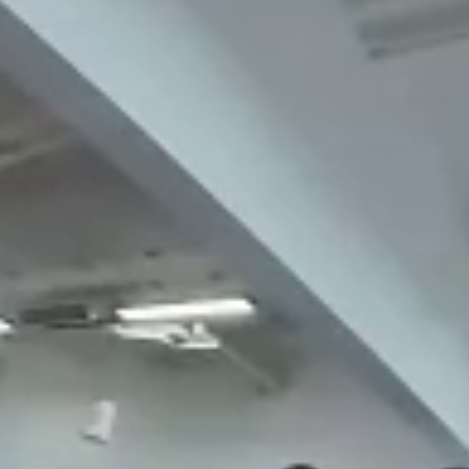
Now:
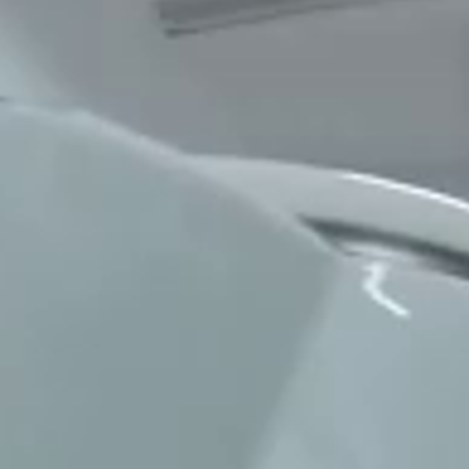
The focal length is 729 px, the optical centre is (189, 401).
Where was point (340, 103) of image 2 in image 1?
out of view
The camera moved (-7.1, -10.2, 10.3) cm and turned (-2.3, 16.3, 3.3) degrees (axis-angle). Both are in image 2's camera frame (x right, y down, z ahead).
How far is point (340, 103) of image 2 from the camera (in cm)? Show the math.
Match in image 1: out of view, so can't triangulate
Depth ≈ 348.4 cm
